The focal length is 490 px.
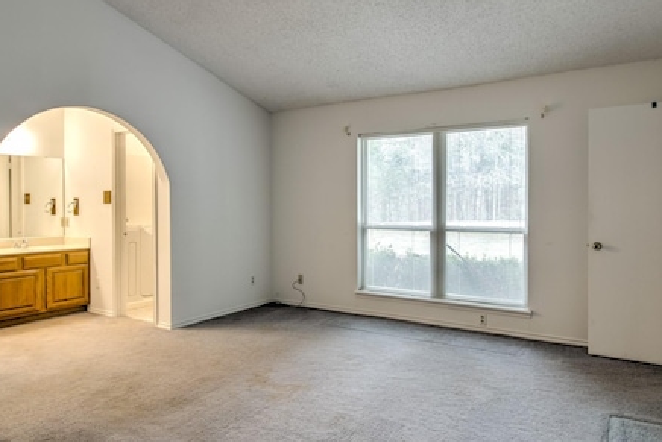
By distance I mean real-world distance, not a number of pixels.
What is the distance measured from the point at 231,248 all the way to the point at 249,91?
187 centimetres

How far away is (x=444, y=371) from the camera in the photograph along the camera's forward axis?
377 cm

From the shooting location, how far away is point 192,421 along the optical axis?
281 centimetres

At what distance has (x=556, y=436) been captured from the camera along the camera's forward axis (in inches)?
107

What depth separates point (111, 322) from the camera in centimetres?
522

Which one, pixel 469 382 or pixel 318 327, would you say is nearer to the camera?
pixel 469 382

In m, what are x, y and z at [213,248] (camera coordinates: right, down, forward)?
(-1.34, 0.31, 5.49)

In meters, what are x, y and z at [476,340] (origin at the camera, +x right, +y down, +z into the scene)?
(1.34, 1.12, 4.63)

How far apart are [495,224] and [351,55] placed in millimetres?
2157

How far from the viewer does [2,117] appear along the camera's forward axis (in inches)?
140

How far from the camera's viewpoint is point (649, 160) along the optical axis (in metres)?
4.08

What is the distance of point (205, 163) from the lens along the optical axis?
538 cm

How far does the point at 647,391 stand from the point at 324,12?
367 cm

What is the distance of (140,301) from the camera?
20.0ft

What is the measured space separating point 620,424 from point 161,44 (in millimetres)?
4841

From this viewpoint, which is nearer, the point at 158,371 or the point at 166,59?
the point at 158,371

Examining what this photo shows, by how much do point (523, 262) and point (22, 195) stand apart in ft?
18.1

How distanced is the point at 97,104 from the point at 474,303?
4.03 metres

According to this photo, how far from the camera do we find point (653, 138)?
4.06m

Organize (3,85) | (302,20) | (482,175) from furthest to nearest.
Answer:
(482,175) > (302,20) > (3,85)

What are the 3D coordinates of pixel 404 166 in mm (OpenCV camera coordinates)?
(800, -598, 5508)

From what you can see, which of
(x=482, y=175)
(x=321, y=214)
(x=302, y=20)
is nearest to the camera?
(x=302, y=20)

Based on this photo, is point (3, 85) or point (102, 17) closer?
point (3, 85)
